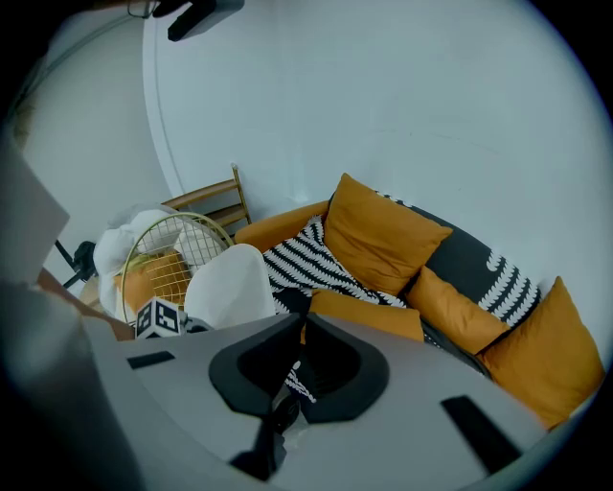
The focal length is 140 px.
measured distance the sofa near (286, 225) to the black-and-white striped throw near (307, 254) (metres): 0.187
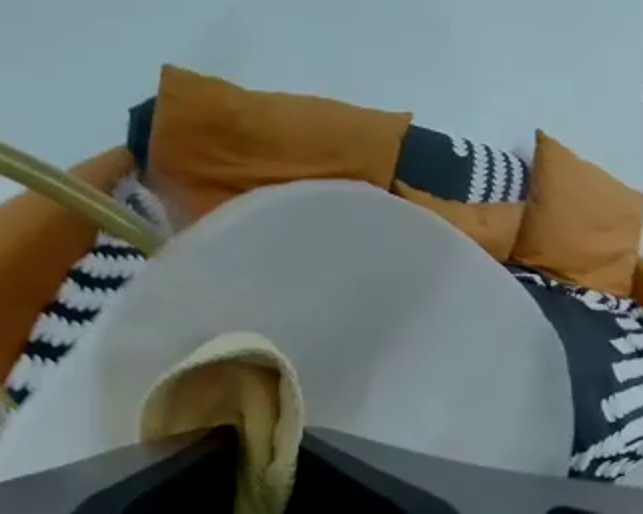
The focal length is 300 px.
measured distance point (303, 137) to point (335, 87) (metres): 0.251
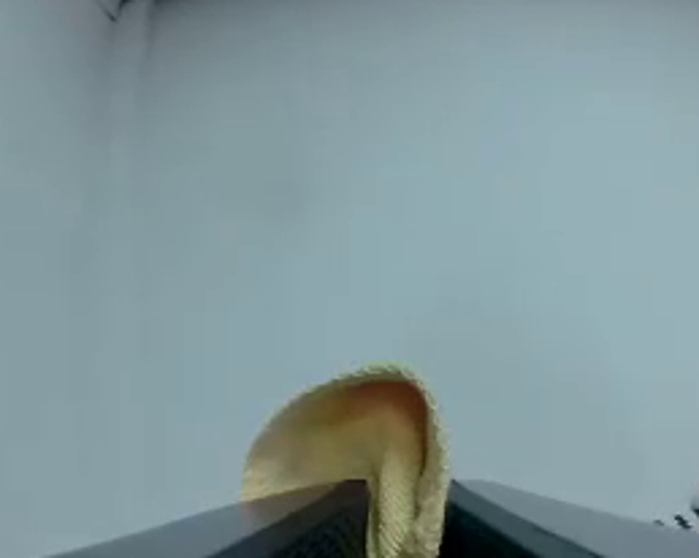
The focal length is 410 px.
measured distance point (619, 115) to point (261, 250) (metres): 1.185
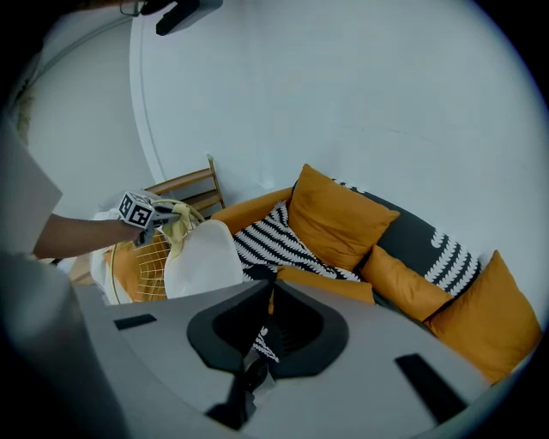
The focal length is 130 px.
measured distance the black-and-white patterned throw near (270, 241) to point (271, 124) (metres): 0.952
